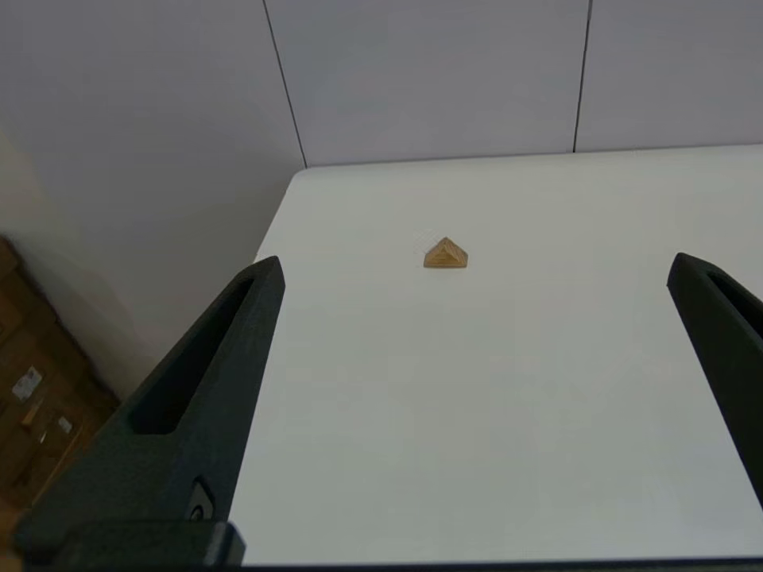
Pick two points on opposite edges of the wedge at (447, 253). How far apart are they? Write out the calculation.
Physical size ≈ 4.4 cm
Opposite edges: (426, 253), (466, 253)
Size in pixels = 466 - 426 = 40 px
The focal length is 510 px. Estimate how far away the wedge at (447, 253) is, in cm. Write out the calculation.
Distance = focal length * physical size / size in pixels = 510 * 4.4 / 40 = 56.1 cm
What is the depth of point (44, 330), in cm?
102.7
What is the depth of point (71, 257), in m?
0.945
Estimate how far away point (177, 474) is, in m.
0.068
